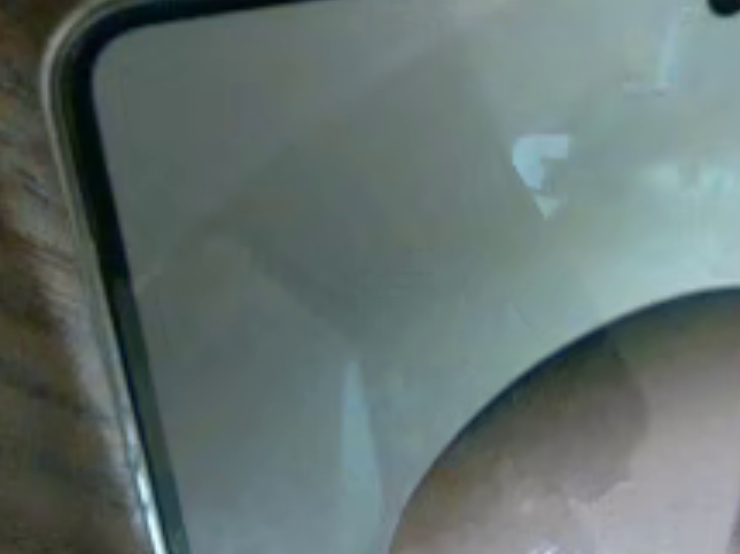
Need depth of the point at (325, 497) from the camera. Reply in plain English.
It's 8.0 cm away.
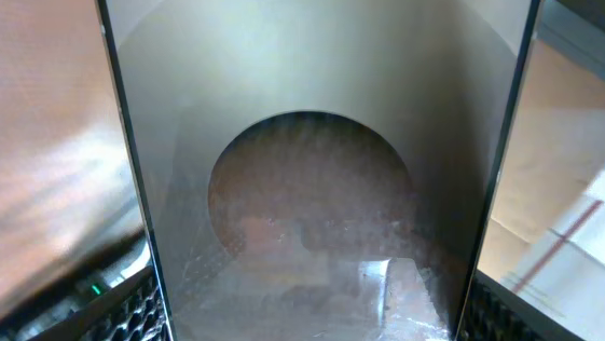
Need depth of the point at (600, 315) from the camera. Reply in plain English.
It's 231.5 cm away.
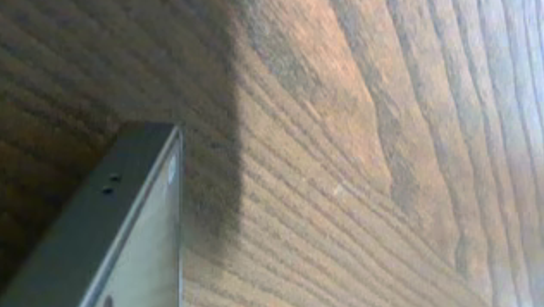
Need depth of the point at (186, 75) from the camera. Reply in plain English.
It's 9.4 cm away.
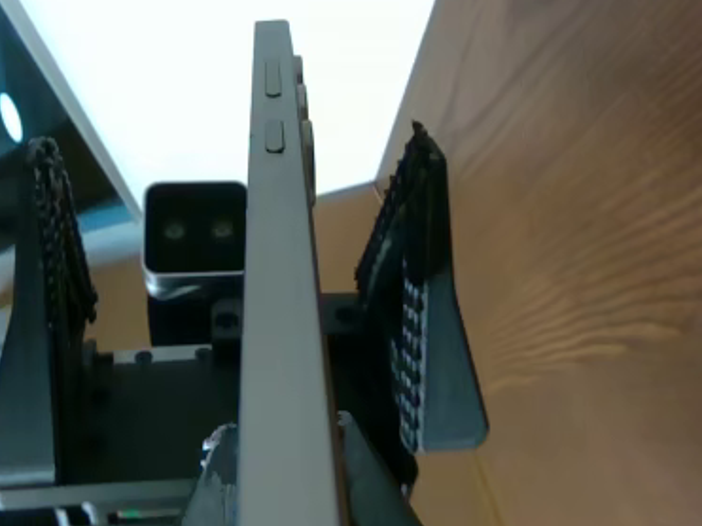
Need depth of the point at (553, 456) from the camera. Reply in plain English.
It's 62.8 cm away.
